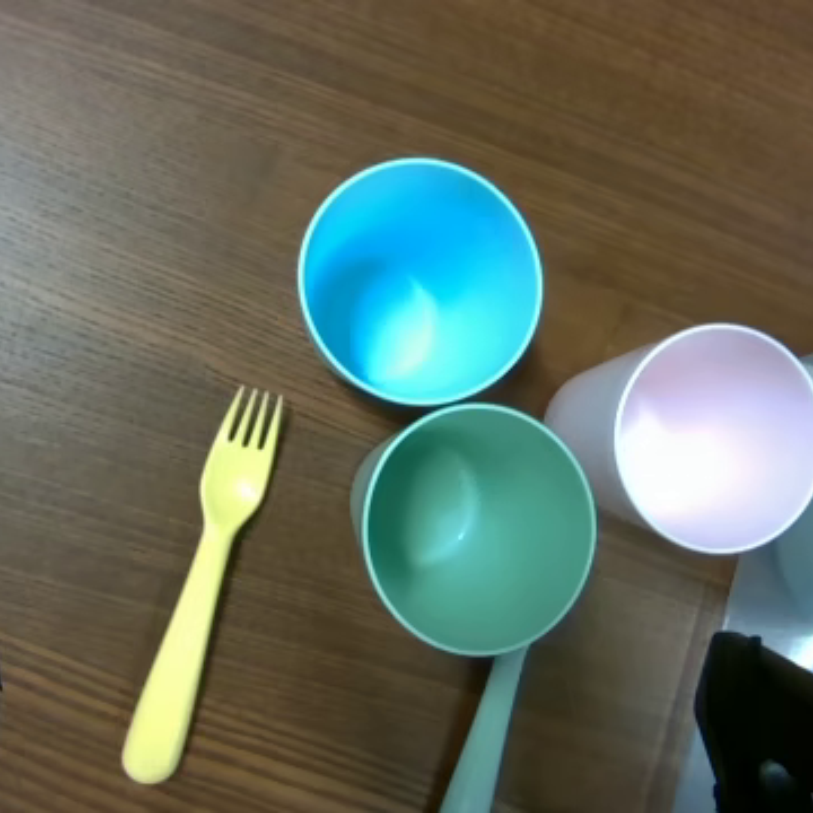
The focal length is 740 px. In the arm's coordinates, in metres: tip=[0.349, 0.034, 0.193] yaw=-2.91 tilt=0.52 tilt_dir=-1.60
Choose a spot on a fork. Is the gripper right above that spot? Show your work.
Fork: pixel (242, 455)
Where the gripper would land: (276, 511)
Offset right in the image: about -0.014 m
Offset up in the image: about 0.023 m
Image right, in the arm's axes = (cos(yaw), sin(yaw)) = (cos(-2.91), sin(-2.91)) = (-0.973, -0.230)
Image up, in the arm's axes = (-sin(yaw), cos(yaw)) = (0.230, -0.973)
Move = offset right * image right + offset up * image up = -0.014 * (-0.973, -0.230) + 0.023 * (0.230, -0.973) = (0.019, -0.019) m
New position = tip + move = (0.349, 0.034) + (0.019, -0.019) = (0.368, 0.015) m
Distance to move = sqrt(0.019^2 + (-0.019)^2) = 0.027 m
Lined up (within 0.02 m)? 0.027 >= 0.02, so no
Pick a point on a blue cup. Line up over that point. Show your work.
Blue cup: pixel (418, 249)
Where the gripper would land: (276, 511)
Offset right in the image: about 0.053 m
Offset up in the image: about 0.104 m
Image right, in the arm's axes = (cos(yaw), sin(yaw)) = (cos(-2.91), sin(-2.91)) = (-0.973, -0.230)
Image up, in the arm's axes = (-sin(yaw), cos(yaw)) = (0.230, -0.973)
Move = offset right * image right + offset up * image up = 0.053 * (-0.973, -0.230) + 0.104 * (0.230, -0.973) = (-0.028, -0.113) m
New position = tip + move = (0.349, 0.034) + (-0.028, -0.113) = (0.321, -0.079) m
Distance to move = sqrt((-0.028)^2 + (-0.113)^2) = 0.116 m
Already lined up (within 0.02 m)? 0.116 >= 0.02, so no
